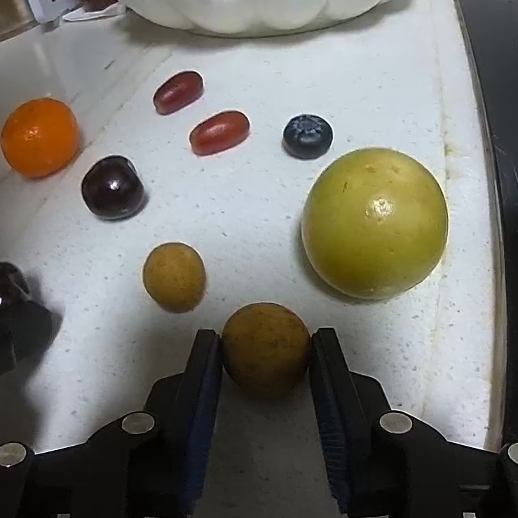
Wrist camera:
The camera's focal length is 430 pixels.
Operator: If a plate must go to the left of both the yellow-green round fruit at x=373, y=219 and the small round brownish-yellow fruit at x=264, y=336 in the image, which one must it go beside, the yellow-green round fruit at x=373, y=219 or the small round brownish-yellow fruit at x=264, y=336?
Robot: The small round brownish-yellow fruit.
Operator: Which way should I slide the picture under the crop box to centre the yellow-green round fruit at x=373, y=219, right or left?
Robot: Left.
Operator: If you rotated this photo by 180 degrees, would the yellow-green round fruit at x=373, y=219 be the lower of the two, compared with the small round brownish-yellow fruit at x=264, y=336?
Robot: Yes.
